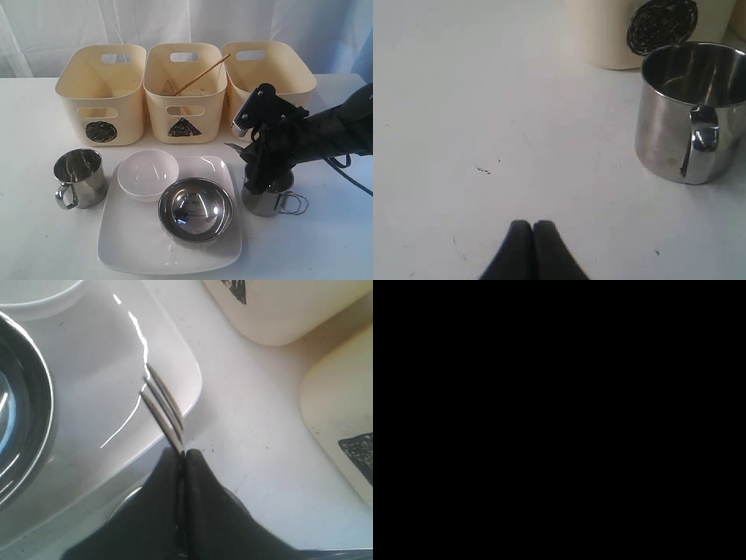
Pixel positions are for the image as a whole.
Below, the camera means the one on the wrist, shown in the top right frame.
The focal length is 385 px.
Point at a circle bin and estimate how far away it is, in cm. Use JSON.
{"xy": [634, 18], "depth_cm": 37.4}
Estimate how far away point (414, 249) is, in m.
0.280
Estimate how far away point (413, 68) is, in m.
0.476
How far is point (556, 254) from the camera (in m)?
0.094
